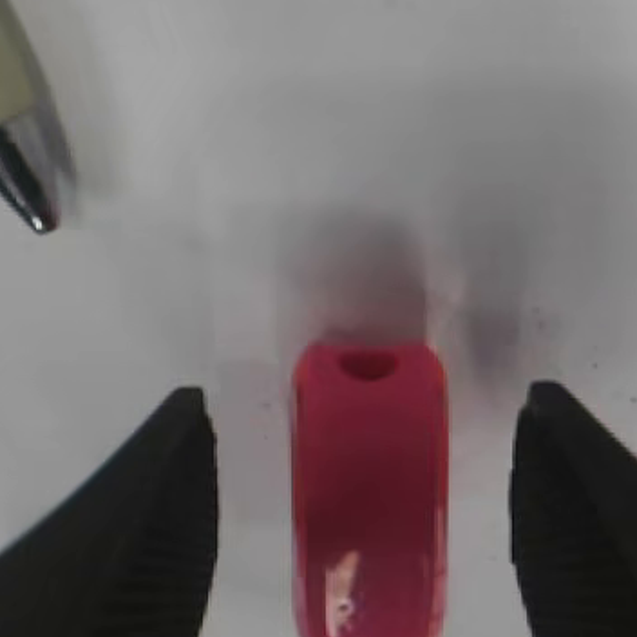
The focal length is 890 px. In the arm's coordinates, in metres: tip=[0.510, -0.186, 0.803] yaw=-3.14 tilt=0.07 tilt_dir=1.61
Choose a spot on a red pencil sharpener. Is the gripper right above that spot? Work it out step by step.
Red pencil sharpener: at (366, 532)
Where the gripper would land: (360, 411)
Error right in the picture ≈ 0.001 m
Error up in the picture ≈ -0.004 m
Picture right, in the arm's axes = (cos(yaw), sin(yaw)) = (cos(-3.14), sin(-3.14)) = (-1.000, -0.002)
Picture up, in the arm's axes = (-sin(yaw), cos(yaw)) = (0.002, -1.000)
Move = error right * picture right + error up * picture up = 0.001 * (-1.000, -0.002) + (-0.004) * (0.002, -1.000) = (-0.001, 0.004) m
Goal = tip + move = (0.510, -0.186) + (-0.001, 0.004) = (0.509, -0.182) m
Length of the move = sqrt((-0.001)^2 + 0.004^2) = 0.004 m
Lined up (within 0.02 m)? 0.004 < 0.02, so yes
